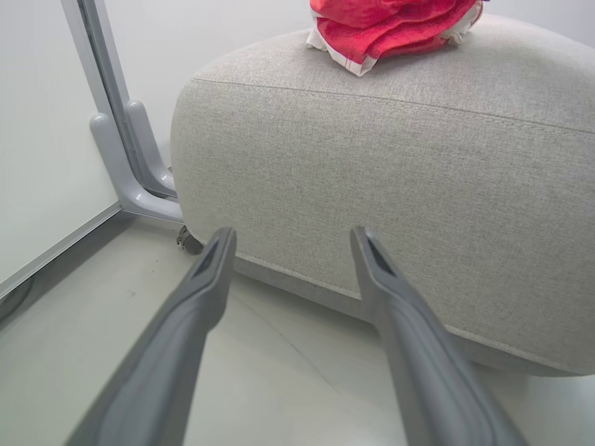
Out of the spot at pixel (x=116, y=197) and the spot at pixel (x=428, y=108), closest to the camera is the spot at pixel (x=428, y=108).
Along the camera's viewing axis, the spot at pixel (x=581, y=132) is 20.6cm out.
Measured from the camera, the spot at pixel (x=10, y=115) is 39.1cm away.
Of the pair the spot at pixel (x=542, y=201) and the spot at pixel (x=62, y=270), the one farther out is the spot at pixel (x=62, y=270).
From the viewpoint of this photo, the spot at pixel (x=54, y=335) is 45.3cm away.
